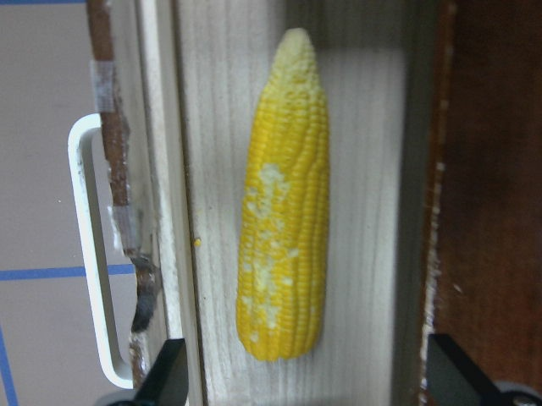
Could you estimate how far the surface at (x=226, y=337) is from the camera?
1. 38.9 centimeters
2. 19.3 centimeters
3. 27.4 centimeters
3
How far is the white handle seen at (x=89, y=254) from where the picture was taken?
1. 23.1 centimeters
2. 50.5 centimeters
1
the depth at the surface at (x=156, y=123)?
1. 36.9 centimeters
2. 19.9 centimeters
2
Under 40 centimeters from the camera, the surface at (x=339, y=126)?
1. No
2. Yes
2
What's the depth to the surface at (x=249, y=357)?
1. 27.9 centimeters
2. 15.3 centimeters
1
